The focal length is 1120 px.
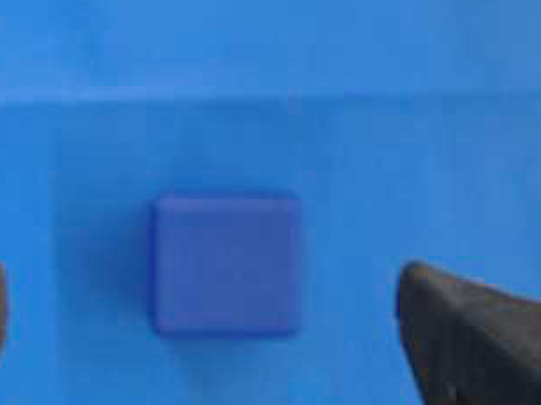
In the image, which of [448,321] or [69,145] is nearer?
[448,321]

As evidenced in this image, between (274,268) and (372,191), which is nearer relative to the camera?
(274,268)

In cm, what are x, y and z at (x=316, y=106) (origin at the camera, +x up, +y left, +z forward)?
(2.9, -1.4, 33.9)

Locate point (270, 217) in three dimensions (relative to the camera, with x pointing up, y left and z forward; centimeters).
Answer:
(-0.4, 0.0, 29.7)

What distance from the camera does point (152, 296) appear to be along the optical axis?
0.297 meters

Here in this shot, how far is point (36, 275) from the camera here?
333 millimetres

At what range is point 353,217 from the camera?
0.340 m

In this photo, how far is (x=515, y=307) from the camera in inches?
5.42

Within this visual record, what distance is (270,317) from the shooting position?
296 mm

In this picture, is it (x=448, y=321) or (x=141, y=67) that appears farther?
(x=141, y=67)

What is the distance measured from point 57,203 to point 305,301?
3.16 inches

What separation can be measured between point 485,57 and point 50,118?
0.431 feet

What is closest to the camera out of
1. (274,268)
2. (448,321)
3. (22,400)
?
(448,321)

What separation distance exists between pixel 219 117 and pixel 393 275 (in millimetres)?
71

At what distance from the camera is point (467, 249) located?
34.2cm

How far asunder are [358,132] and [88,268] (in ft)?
0.297

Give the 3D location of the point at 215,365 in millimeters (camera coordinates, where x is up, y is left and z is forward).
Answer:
(-49, 16, 337)

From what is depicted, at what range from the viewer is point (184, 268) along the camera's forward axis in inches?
11.60

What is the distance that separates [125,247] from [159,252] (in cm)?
4.3

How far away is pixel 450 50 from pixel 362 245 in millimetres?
64

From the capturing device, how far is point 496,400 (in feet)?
0.412

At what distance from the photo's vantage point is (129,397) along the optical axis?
334mm

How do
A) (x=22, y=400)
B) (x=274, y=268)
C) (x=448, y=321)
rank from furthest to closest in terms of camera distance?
(x=22, y=400) > (x=274, y=268) > (x=448, y=321)
